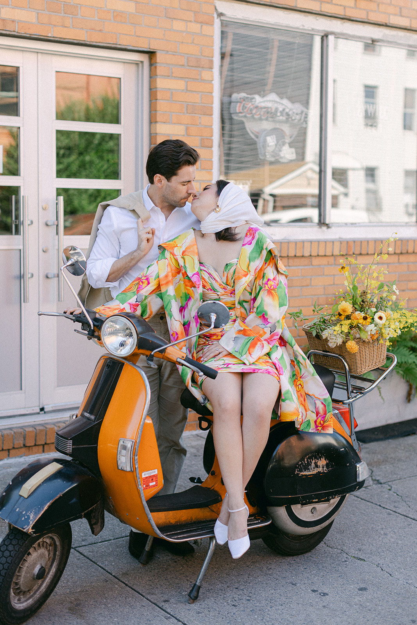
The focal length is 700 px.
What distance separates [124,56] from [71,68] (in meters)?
0.38

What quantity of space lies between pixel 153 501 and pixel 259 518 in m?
0.53

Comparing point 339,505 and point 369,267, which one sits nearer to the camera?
point 339,505

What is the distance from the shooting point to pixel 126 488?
111 inches

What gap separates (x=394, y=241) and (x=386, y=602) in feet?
12.2

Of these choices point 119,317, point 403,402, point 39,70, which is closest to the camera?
point 119,317

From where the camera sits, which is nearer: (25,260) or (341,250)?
(25,260)

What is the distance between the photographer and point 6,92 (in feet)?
14.6

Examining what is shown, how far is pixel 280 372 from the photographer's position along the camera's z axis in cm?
317

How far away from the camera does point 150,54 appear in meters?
4.85

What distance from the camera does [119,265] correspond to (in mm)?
3352

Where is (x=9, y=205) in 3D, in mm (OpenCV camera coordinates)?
(-1301, -702, 4547)

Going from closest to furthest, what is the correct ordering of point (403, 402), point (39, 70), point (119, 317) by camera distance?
point (119, 317) < point (39, 70) < point (403, 402)

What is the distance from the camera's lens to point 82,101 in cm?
473

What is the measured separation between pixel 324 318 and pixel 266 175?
66.7 inches

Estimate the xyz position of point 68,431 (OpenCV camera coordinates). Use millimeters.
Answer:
(-577, 489, 2857)

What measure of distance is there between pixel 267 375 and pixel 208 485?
25.0 inches

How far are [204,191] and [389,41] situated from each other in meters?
3.74

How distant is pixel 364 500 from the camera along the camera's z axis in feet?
13.9

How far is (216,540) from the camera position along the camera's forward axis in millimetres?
3041

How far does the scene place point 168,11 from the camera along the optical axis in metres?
4.80

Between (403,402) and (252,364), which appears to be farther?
(403,402)

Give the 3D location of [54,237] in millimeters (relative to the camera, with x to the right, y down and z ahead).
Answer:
(-1036, -506, 4676)
